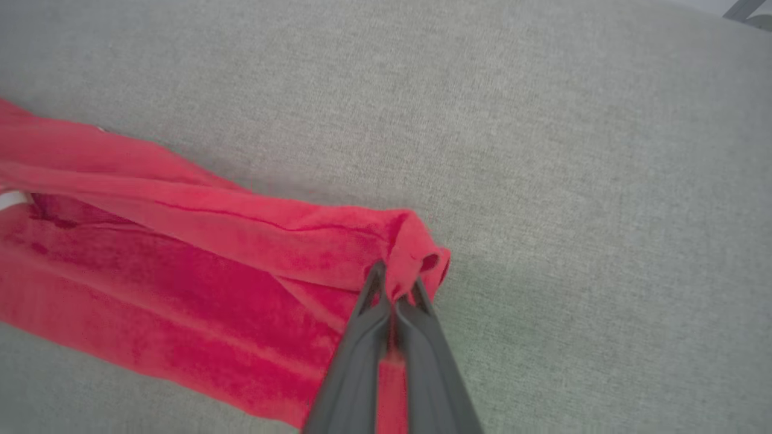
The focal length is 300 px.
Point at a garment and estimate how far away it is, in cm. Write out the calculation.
Location: (186, 276)
Edge pixels: (170, 380), (224, 180)
Size in the image = √((224 - 170)² + (380 - 180)²) = 207 px
Physical size ≈ 11.5 cm
Distance from the camera = focal length · physical size / size in the image = 300 · 11.5 / 207 = 16.7 cm
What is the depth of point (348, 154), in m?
0.190
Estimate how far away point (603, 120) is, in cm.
19.7
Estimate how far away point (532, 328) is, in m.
0.164
